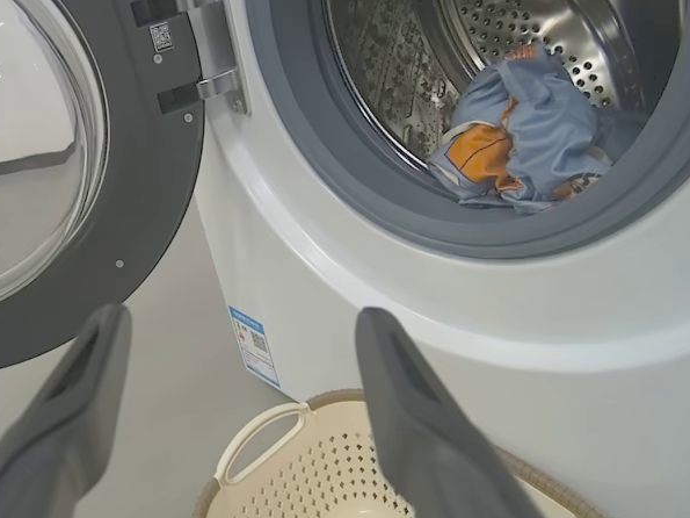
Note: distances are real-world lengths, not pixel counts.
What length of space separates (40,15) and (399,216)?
0.308 metres

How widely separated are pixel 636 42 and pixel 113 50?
1.694ft

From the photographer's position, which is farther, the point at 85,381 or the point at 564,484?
the point at 564,484

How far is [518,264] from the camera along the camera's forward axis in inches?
16.50

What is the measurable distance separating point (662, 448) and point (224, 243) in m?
0.427

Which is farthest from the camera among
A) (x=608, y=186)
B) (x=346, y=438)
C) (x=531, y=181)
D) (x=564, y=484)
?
(x=346, y=438)

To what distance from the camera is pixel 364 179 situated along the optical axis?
1.577 ft

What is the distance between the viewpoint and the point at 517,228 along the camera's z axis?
39.9 cm

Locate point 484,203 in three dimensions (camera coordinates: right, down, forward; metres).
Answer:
(0.100, -0.041, 0.463)

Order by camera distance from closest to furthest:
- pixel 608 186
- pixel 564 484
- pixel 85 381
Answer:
pixel 85 381
pixel 608 186
pixel 564 484

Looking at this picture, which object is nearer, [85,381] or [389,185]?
[85,381]

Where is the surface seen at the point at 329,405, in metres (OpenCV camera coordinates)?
(-0.017, 0.140, 0.549)

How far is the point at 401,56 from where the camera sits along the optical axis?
72.2cm

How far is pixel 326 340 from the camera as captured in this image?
0.585 m

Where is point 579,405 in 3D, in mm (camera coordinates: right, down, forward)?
(153, 99, 417)

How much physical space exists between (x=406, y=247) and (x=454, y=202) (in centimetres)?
5.0

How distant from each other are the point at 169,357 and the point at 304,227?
411mm

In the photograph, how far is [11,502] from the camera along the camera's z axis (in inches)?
2.28

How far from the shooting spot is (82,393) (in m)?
0.075

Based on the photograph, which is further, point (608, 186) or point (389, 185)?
point (389, 185)

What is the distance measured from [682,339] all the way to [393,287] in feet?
0.693

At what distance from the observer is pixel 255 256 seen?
593mm

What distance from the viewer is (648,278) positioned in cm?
36.2
